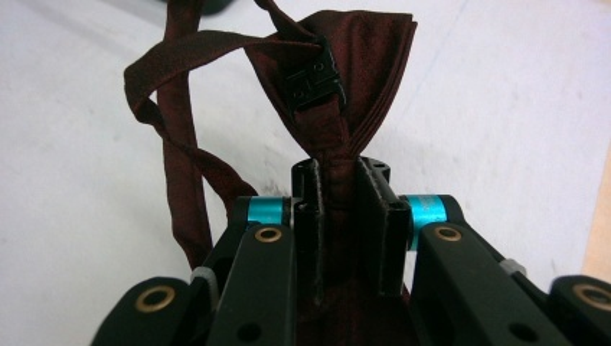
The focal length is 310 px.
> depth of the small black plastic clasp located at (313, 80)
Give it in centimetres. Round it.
9 centimeters
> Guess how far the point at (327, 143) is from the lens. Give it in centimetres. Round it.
10 centimeters
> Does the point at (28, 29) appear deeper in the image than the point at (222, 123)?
yes
